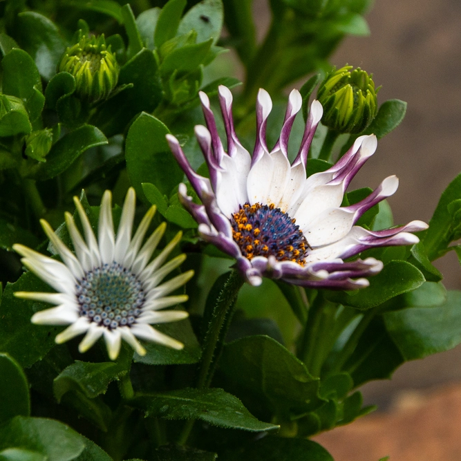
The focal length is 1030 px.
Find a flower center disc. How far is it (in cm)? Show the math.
Location: (268, 233)
Opposite edges: (232, 217), (305, 251)
Span in pixels = sqrt((305 - 232)**2 + (251 - 217)**2) = 81 px
Actual span ~ 1.6 cm
Depth = focal length * actual span / span in pixels = 1030 * 1.6 / 81 = 20.3 cm
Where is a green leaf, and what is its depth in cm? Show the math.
Location: (202, 408)
Opposite edges: (131, 401), (278, 426)
Span in pixels = sqrt((278 - 131)**2 + (426 - 401)**2) = 149 px
Actual span ~ 2.9 cm
Depth = focal length * actual span / span in pixels = 1030 * 2.9 / 149 = 20.0 cm
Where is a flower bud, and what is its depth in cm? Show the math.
Location: (91, 68)
Opposite edges: (82, 36), (101, 99)
Span in pixels = sqrt((101 - 82)**2 + (99 - 36)**2) = 66 px
Actual span ~ 1.4 cm
Depth = focal length * actual span / span in pixels = 1030 * 1.4 / 66 = 21.8 cm
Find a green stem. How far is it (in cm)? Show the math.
Location: (215, 339)
Opposite edges: (182, 444), (236, 270)
Span in pixels = sqrt((236 - 182)**2 + (444 - 270)**2) = 182 px
Actual span ~ 3.6 cm
Depth = focal length * actual span / span in pixels = 1030 * 3.6 / 182 = 20.4 cm
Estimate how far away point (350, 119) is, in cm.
22.0
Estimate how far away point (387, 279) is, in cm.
21.2
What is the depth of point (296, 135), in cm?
25.5
